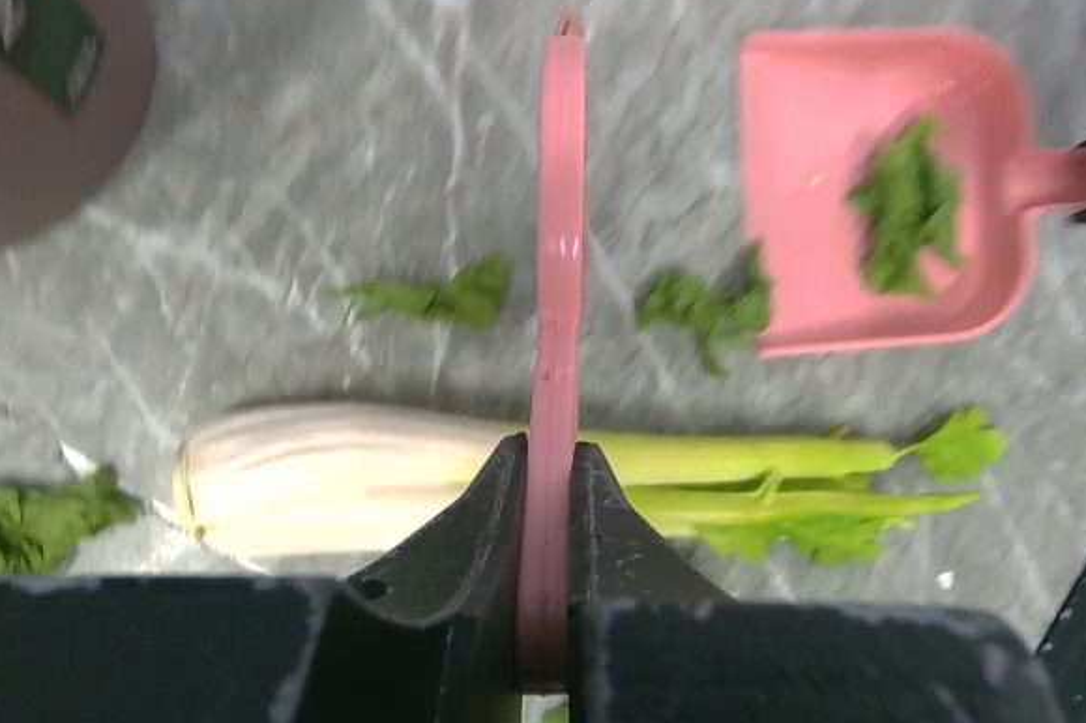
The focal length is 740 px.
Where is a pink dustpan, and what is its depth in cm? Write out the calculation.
Pixel: (824, 94)
Edges: (955, 31), (969, 338)
Apparent span = sqrt((969 - 955)**2 + (338 - 31)**2) = 307 px
Actual span ~ 13.9 cm
Distance from the camera = focal length * actual span / apparent span = 740 * 13.9 / 307 = 33.5 cm
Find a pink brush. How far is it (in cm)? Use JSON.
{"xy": [542, 529], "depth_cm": 9.7}
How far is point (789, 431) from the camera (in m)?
0.345
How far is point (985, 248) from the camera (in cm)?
34.8
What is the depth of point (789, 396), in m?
0.345
